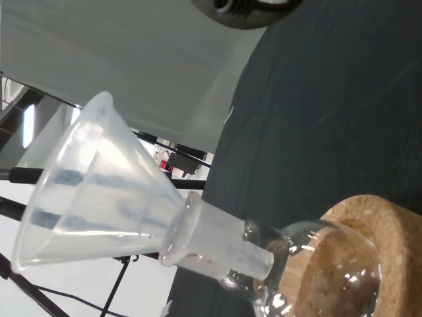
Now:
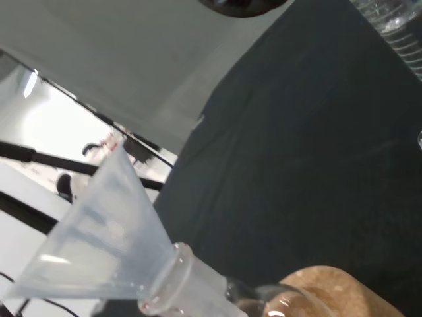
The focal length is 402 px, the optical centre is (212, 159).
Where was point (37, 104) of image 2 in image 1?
hidden
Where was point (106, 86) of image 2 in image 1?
[140, 104]
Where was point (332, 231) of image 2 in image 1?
[366, 170]
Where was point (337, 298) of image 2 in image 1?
[368, 221]
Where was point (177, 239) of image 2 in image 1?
hidden
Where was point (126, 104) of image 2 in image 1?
[162, 117]
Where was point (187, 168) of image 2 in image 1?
[225, 159]
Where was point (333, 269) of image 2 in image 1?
[362, 196]
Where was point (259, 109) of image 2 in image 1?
[281, 81]
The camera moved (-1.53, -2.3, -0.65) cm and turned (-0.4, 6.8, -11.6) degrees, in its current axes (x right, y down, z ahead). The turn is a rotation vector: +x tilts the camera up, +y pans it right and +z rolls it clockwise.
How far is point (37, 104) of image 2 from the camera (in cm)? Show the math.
In image 1: hidden, so can't triangulate
Estimated depth: about 392.4 cm
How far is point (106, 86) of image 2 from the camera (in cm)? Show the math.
In image 1: (140, 104)
Lens distortion: small
Without the rotation = (140, 104) rotated by (0.4, -6.8, 11.6) degrees = (103, 81)
Shift in y = 81 - 86 = -5 px, too small to triangulate
Estimated depth: about 185.3 cm
